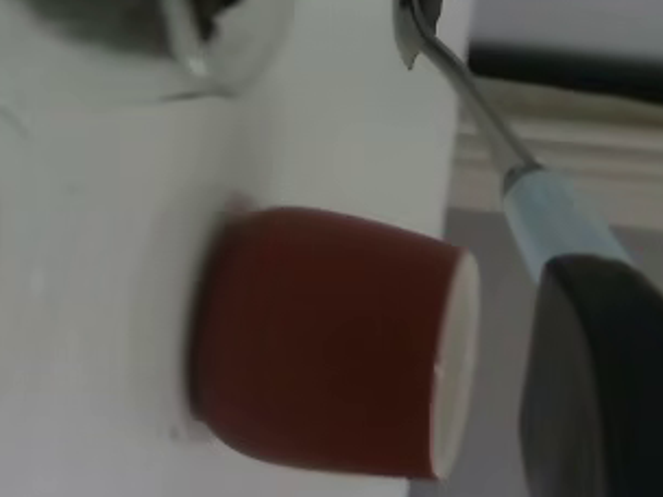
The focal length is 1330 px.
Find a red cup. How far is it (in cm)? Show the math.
Location: (336, 321)
Opposite edges: (316, 467), (351, 219)
Apparent span = sqrt((351 - 316)^2 + (467 - 219)^2) = 250 px
True span: about 8.7 cm
Depth = focal length * true span / apparent span = 1330 * 8.7 / 250 = 46.3 cm
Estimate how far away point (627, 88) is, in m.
1.39
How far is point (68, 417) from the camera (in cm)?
38.2
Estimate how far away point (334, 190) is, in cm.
65.7
